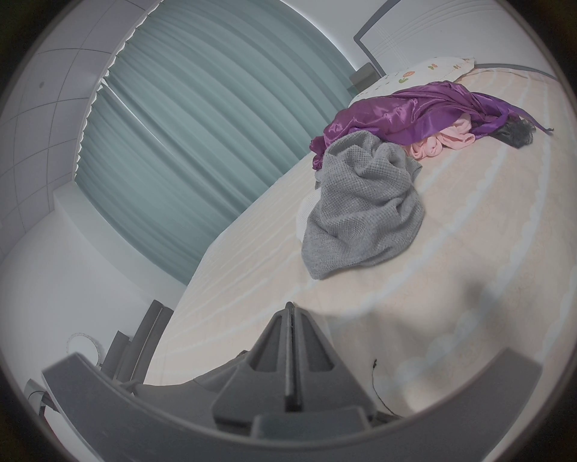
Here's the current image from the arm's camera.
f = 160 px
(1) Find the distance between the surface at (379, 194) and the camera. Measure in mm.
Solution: About 149 millimetres from the camera.
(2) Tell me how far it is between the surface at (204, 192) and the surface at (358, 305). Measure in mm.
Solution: Approximately 1648 millimetres.
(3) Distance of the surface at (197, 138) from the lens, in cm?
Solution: 113.6 centimetres or so.
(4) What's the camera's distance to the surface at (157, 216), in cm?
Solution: Close to 155.5 centimetres.
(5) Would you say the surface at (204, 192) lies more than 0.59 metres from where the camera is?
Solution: yes
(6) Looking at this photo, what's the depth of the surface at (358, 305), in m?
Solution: The surface at (358, 305) sits about 0.149 metres away.
